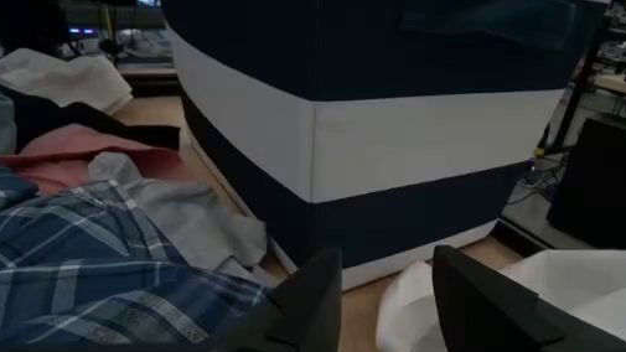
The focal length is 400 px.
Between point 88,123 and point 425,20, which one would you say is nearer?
point 425,20

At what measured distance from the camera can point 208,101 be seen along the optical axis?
0.354 metres

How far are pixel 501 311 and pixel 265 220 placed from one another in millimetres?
269

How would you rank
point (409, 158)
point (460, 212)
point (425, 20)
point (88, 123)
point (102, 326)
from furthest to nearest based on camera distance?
point (88, 123), point (460, 212), point (409, 158), point (425, 20), point (102, 326)

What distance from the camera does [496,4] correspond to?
21.9 centimetres

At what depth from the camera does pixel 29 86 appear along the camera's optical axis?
56.1 centimetres

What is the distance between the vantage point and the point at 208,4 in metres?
0.285

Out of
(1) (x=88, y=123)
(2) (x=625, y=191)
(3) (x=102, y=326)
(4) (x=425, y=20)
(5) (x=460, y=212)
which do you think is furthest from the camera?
(2) (x=625, y=191)

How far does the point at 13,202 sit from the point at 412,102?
218 millimetres

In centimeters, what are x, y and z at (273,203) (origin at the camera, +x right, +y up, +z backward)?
(-2.8, -2.1, -29.7)

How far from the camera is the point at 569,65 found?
294 millimetres

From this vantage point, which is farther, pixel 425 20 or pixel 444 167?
pixel 444 167

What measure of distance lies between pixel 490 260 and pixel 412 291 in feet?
0.410

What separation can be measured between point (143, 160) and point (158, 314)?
33.3cm

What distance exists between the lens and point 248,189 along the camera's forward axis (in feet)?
1.109

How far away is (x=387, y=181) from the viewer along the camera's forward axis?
26.2 cm

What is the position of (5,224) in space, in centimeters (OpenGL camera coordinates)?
(-12.4, -2.0, -17.1)

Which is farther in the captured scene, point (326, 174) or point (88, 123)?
point (88, 123)

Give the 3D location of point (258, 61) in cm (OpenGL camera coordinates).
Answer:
(-3.1, 6.7, -24.2)

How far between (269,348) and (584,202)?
85.68 inches

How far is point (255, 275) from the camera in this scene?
29.8 centimetres

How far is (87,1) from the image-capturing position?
0.478 m

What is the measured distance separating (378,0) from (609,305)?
0.522 ft
